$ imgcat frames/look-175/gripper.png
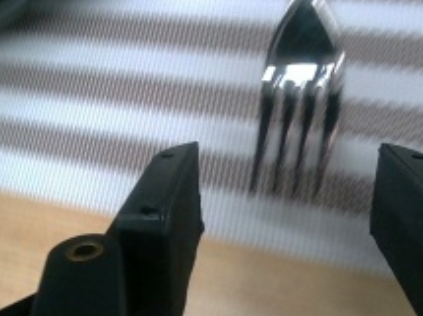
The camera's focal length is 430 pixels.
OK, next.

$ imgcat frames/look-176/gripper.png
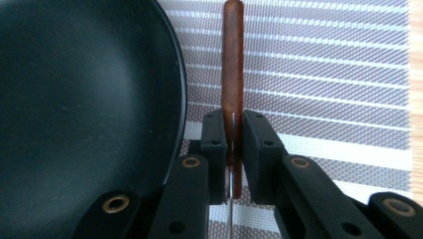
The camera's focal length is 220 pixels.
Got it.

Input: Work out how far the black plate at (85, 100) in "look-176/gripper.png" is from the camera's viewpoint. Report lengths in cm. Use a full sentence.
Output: Along the camera's viewing axis, the black plate at (85, 100) in "look-176/gripper.png" is 14.9 centimeters out.
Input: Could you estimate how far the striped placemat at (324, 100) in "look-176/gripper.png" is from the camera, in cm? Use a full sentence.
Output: The striped placemat at (324, 100) in "look-176/gripper.png" is at a depth of 13.8 centimeters.
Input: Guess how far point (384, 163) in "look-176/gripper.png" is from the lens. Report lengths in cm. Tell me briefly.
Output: Point (384, 163) in "look-176/gripper.png" sits 12.8 centimeters from the camera.
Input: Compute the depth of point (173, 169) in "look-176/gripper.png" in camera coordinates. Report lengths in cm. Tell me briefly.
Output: The camera is separated from point (173, 169) in "look-176/gripper.png" by 6.9 centimeters.
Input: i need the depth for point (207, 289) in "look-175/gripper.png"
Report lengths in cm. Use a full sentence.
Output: Looking through the camera, point (207, 289) in "look-175/gripper.png" is about 12.8 centimeters away.
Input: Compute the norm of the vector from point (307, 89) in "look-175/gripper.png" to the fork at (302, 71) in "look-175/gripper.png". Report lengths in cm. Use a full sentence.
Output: Point (307, 89) in "look-175/gripper.png" and the fork at (302, 71) in "look-175/gripper.png" are 0.6 centimeters apart.
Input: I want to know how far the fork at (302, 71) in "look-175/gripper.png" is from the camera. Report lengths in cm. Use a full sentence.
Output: From the look of it, the fork at (302, 71) in "look-175/gripper.png" is 13.1 centimeters from the camera.
